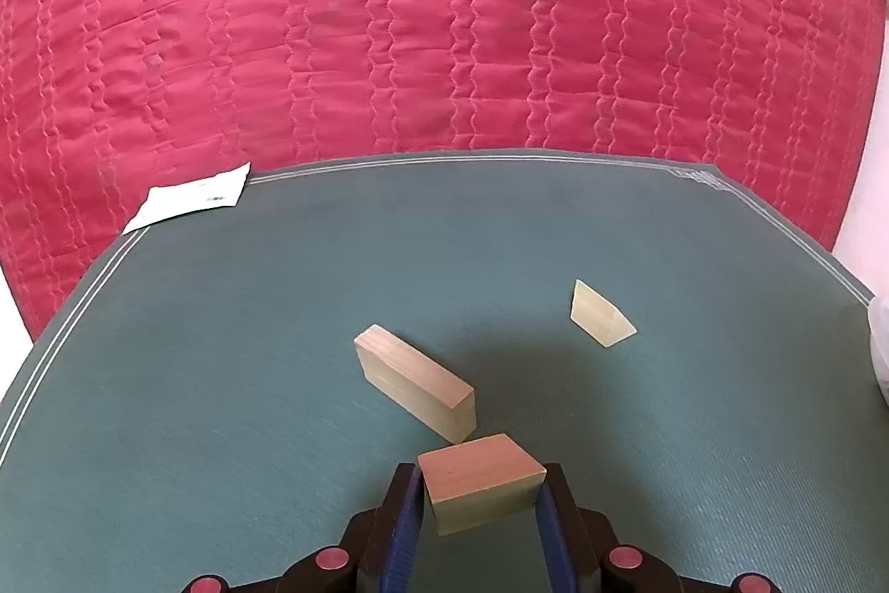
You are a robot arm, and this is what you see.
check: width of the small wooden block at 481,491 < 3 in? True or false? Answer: true
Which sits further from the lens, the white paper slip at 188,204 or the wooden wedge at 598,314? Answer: the white paper slip
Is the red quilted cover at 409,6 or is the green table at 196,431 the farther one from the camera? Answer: the red quilted cover
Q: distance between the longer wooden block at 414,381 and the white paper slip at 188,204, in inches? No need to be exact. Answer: about 15 in
